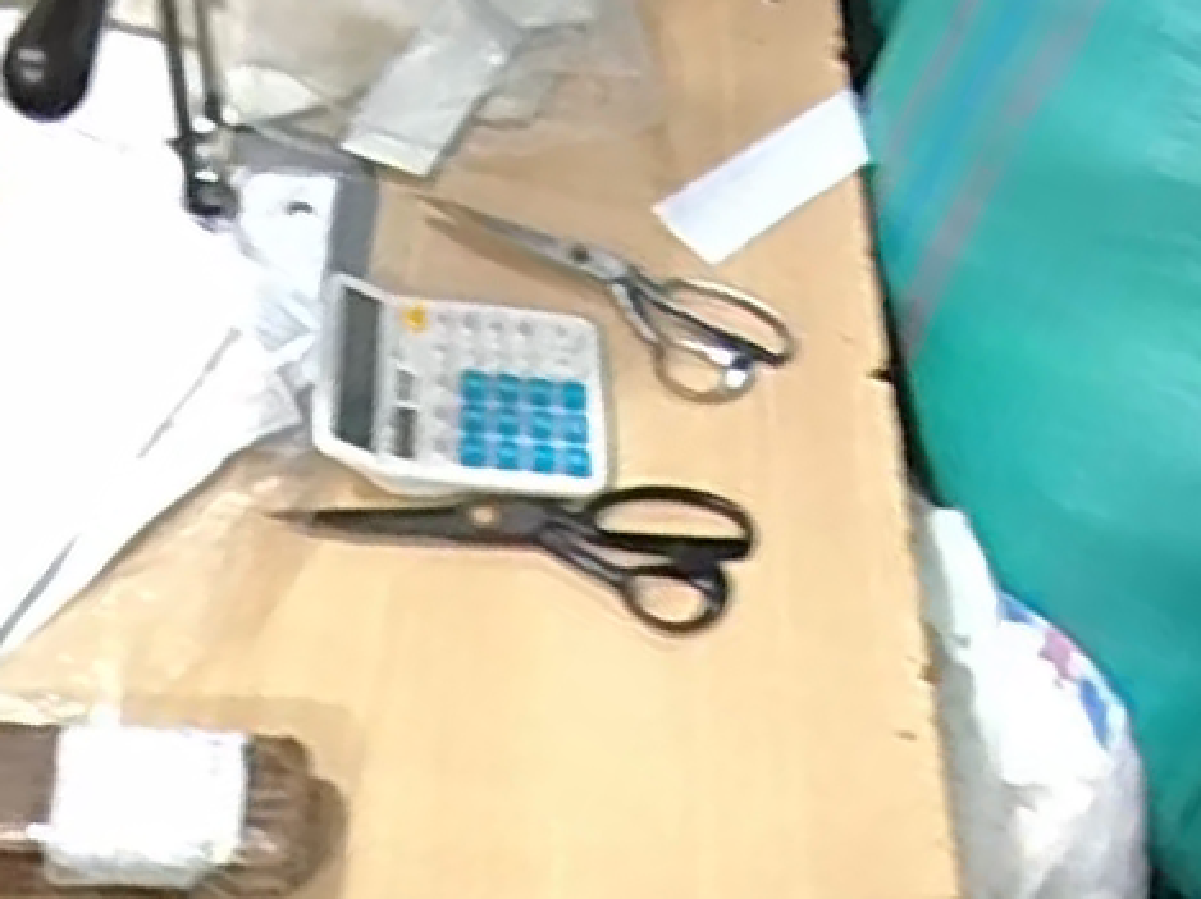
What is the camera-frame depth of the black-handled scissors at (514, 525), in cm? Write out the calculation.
Edge pixels: (287, 509), (709, 628)
Real size parallel to the image plane: about 21.1 cm
Apparent size = sqrt((709 - 287)^2 + (628 - 509)^2) = 438 px
Focal length: about 1670 px
Distance = focal length * real size / apparent size = 1670 * 21.1 / 438 = 80.4 cm
